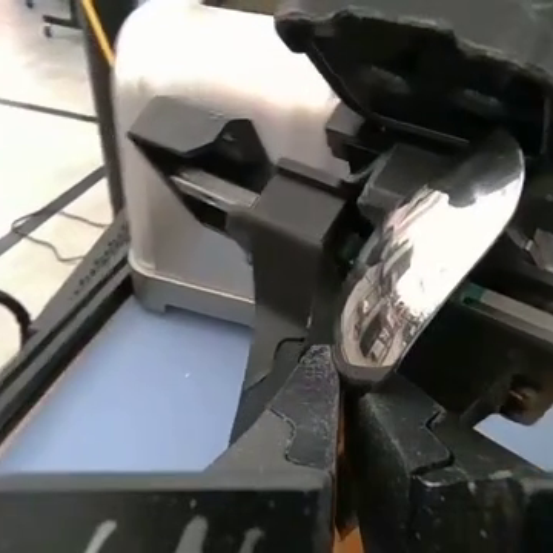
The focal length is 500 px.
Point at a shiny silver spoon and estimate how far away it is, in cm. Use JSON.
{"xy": [437, 235], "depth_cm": 9.0}
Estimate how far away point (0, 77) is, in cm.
302.3
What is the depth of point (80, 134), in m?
2.52
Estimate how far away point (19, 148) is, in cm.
235.2
